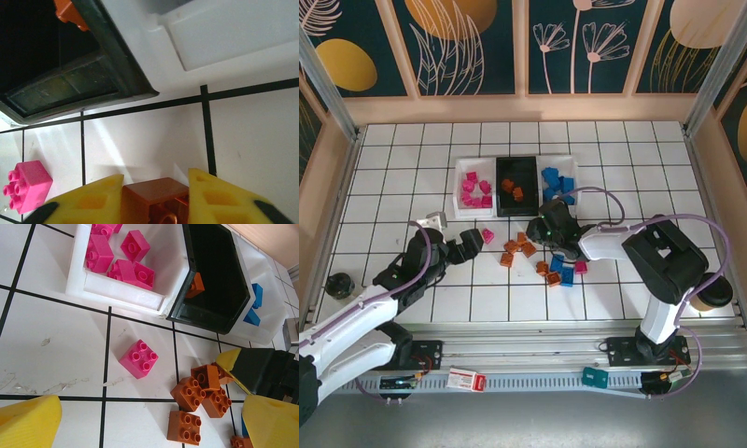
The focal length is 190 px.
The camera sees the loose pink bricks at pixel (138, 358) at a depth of 20 centimetres.
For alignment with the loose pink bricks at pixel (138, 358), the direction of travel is left.
